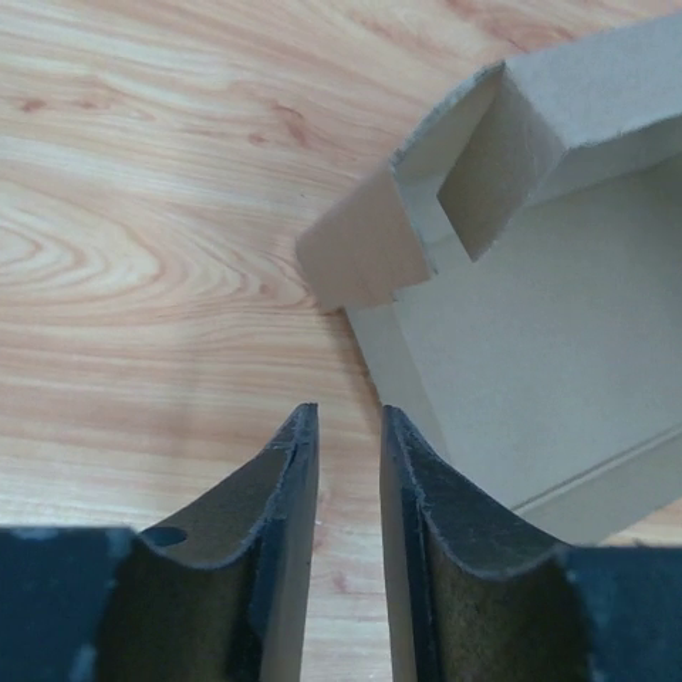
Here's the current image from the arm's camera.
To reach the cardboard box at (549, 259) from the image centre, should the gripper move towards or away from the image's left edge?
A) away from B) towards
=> A
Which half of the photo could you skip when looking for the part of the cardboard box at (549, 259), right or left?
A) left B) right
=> A
